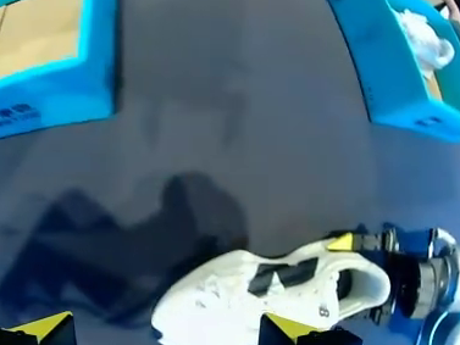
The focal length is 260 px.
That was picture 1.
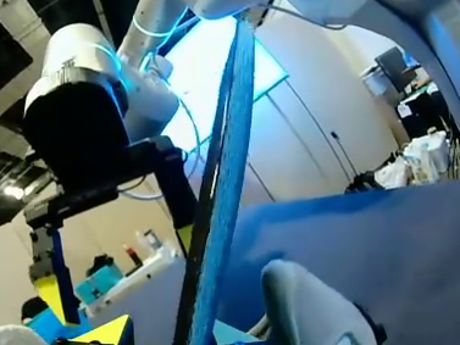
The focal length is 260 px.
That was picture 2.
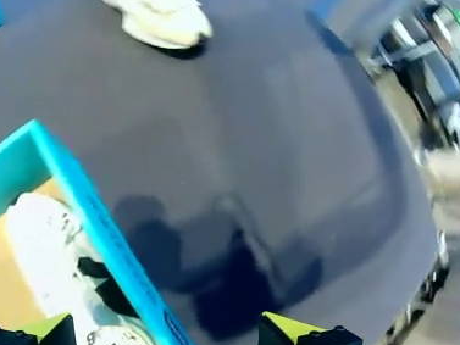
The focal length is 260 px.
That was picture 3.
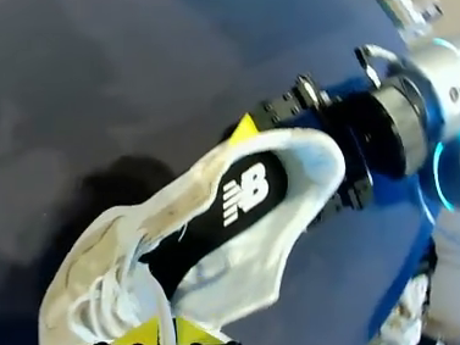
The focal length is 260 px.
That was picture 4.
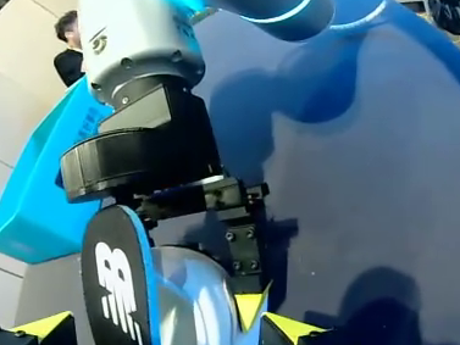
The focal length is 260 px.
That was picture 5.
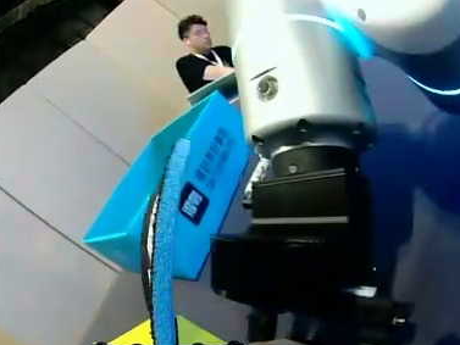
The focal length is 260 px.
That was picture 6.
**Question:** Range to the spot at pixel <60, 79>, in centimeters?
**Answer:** Around 174.7 centimeters

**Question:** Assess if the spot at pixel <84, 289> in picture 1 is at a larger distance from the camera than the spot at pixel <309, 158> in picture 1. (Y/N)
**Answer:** N

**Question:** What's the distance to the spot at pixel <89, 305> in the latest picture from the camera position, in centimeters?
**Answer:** Around 141.5 centimeters

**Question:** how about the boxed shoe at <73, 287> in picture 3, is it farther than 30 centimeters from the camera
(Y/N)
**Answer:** N

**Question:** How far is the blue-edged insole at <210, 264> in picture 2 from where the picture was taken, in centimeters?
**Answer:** Around 7.4 centimeters

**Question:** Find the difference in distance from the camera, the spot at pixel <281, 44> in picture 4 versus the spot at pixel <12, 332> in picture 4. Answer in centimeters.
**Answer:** Around 18.3 centimeters

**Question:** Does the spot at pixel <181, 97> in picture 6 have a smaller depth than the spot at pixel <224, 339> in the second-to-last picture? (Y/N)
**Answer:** N

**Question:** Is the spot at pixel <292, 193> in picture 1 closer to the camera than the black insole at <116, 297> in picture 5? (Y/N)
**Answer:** N

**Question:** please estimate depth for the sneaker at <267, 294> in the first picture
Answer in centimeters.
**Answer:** Around 25.0 centimeters

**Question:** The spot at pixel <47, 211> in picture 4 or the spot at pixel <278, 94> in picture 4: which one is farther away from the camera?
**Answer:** The spot at pixel <278, 94> in picture 4

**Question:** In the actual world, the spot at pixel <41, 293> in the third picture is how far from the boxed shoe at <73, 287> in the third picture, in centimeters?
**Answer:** Around 3.9 centimeters

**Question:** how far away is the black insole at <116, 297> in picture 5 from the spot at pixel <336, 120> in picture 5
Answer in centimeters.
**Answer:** Around 26.4 centimeters

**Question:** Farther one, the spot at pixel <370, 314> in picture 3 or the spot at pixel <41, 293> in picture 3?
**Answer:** The spot at pixel <370, 314> in picture 3

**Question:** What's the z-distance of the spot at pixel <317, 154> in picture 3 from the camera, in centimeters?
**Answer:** Around 43.4 centimeters

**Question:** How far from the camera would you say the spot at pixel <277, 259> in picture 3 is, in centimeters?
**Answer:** Around 36.9 centimeters

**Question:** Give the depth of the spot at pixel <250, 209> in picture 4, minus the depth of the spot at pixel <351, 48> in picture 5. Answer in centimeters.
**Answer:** -8.6 centimeters

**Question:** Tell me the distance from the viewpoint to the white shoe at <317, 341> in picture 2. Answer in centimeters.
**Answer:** Around 7.5 centimeters

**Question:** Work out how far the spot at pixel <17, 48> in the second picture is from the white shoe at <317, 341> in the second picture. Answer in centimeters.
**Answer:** Around 494.0 centimeters

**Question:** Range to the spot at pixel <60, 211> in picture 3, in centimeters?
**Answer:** Around 23.7 centimeters

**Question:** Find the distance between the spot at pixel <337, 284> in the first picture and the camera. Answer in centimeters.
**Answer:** Around 31.2 centimeters

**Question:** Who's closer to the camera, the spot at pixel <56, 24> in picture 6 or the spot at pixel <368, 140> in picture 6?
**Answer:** The spot at pixel <368, 140> in picture 6

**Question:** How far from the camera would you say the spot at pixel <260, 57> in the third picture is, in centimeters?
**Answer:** Around 45.0 centimeters

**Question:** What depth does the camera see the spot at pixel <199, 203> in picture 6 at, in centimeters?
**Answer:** Around 42.8 centimeters

